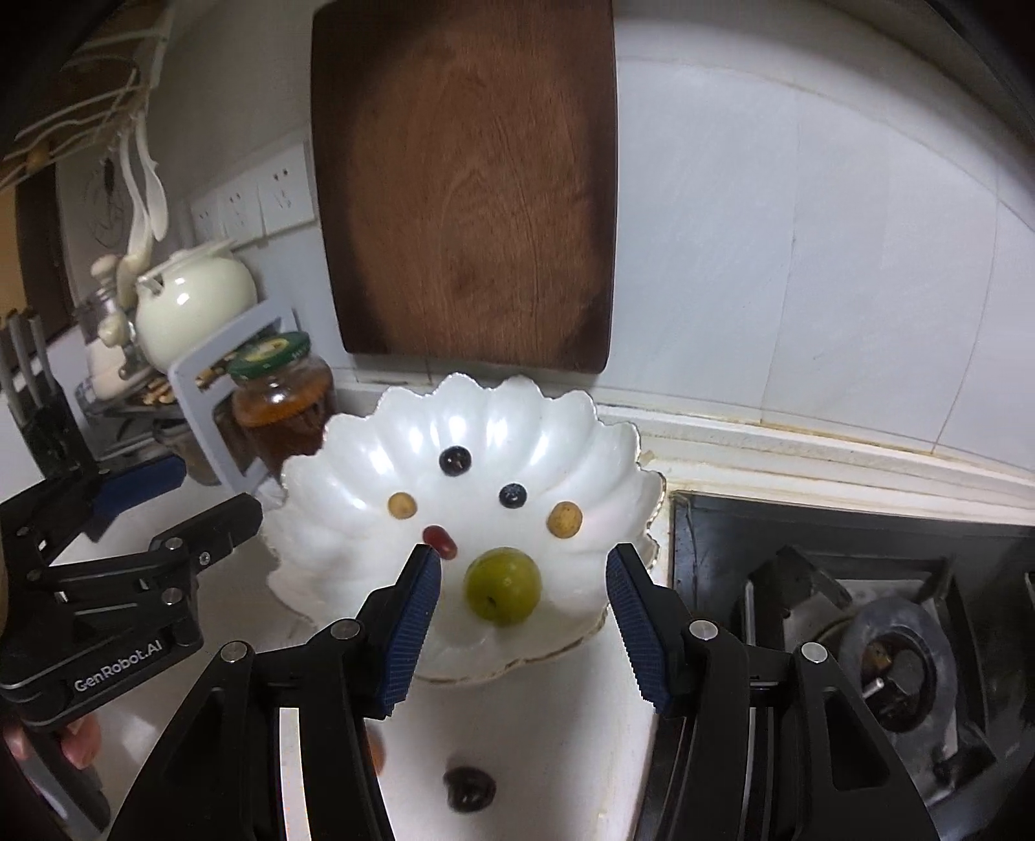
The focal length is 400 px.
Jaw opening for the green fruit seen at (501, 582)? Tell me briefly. Best guess: 46 mm.
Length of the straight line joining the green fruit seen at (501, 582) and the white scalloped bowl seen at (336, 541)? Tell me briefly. About 151 mm.
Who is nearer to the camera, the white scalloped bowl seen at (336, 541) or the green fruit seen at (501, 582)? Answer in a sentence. The green fruit is closest.
